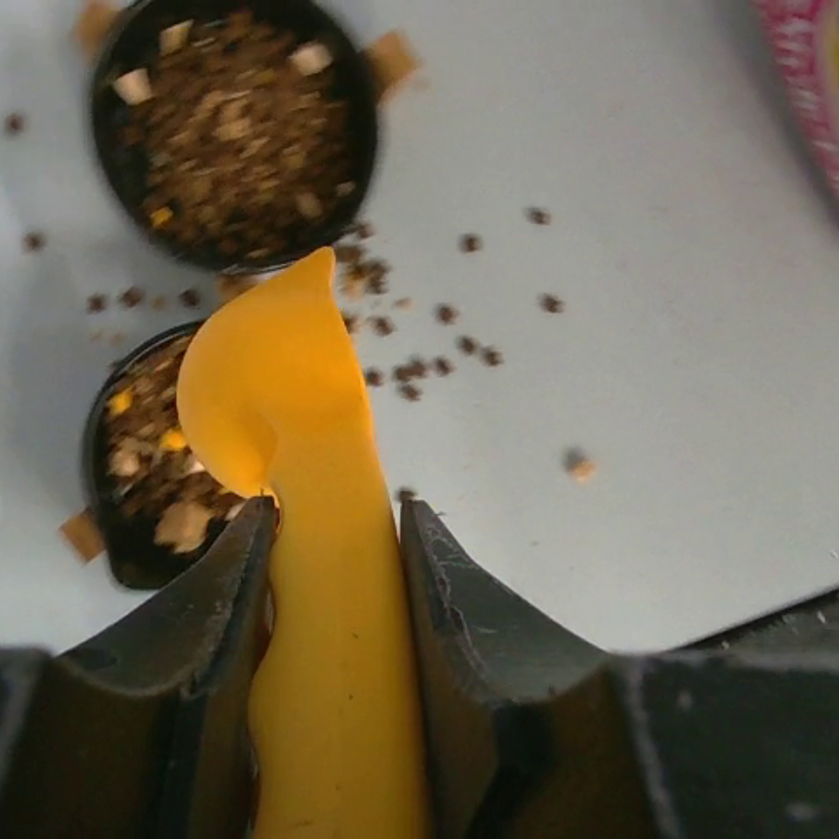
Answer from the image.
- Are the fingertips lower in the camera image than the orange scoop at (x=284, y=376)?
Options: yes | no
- yes
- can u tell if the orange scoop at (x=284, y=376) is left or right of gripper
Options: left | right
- left
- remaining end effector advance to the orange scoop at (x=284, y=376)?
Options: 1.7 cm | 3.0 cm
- 3.0 cm
